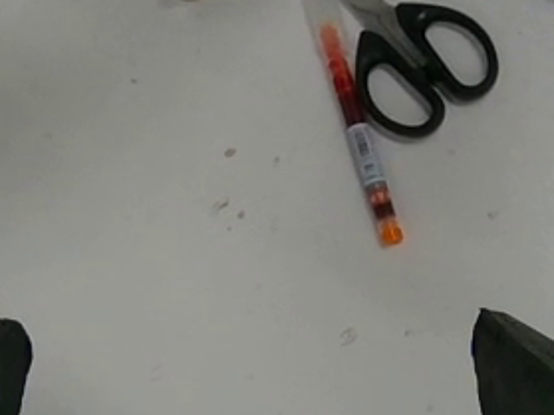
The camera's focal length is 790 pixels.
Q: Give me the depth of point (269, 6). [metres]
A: Roughly 0.405 metres from the viewpoint.
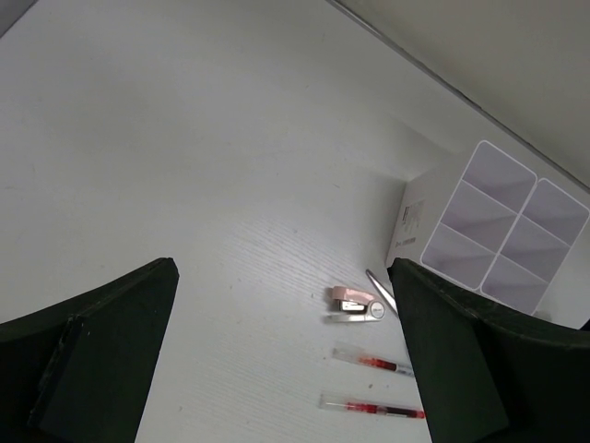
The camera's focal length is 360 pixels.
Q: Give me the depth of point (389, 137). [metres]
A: Roughly 0.536 metres from the viewpoint.
